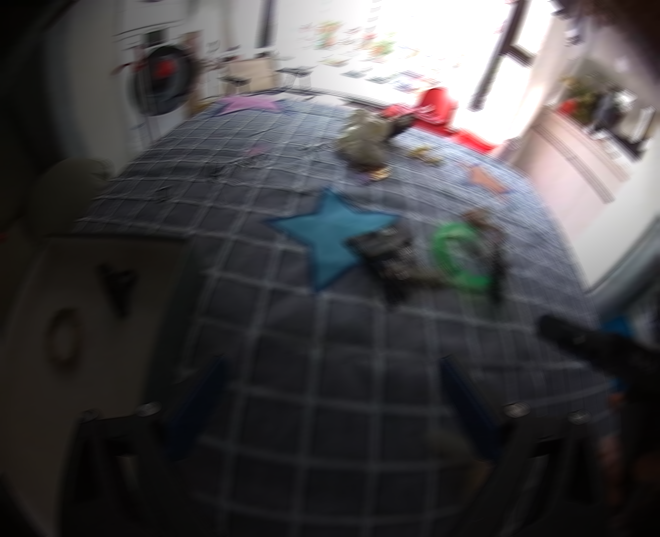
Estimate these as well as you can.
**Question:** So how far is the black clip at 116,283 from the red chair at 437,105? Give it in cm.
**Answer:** 189.3

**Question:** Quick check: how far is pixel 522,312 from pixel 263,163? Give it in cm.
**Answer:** 33.7

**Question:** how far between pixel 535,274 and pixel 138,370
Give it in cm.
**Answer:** 41.8

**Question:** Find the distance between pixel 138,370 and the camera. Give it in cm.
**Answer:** 12.5

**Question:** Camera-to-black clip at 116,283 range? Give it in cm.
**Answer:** 13.5

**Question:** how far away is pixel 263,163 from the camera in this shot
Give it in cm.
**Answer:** 27.3

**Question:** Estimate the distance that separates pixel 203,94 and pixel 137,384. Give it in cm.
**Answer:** 219.9

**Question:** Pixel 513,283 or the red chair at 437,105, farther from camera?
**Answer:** red chair at 437,105

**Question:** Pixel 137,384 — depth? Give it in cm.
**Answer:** 12.0

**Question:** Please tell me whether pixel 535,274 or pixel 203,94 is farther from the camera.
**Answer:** pixel 203,94

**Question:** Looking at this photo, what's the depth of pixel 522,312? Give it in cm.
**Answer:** 21.4

